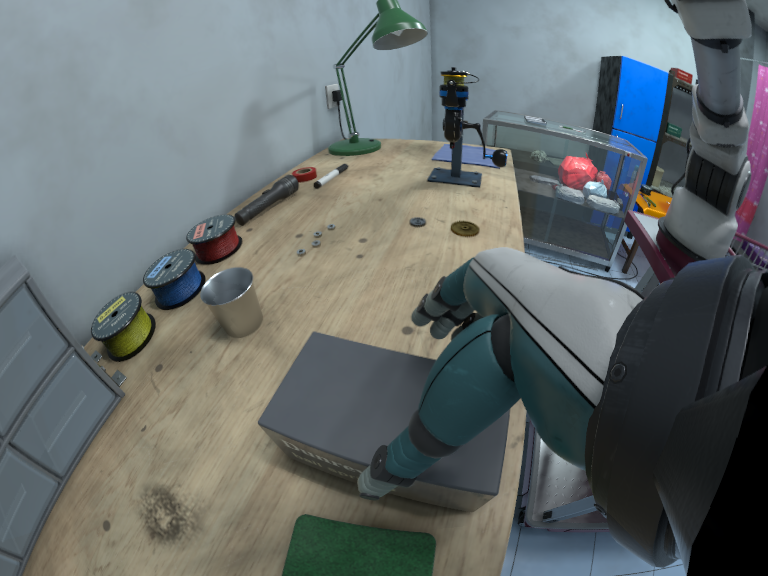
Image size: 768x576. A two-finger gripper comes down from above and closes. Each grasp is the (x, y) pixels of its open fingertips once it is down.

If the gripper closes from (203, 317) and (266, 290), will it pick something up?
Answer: Yes

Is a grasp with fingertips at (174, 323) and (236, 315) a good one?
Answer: No

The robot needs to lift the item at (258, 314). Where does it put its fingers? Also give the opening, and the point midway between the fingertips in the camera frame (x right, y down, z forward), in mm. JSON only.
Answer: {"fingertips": [[203, 321], [267, 288]], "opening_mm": 88, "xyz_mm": [-175, 20, 335]}

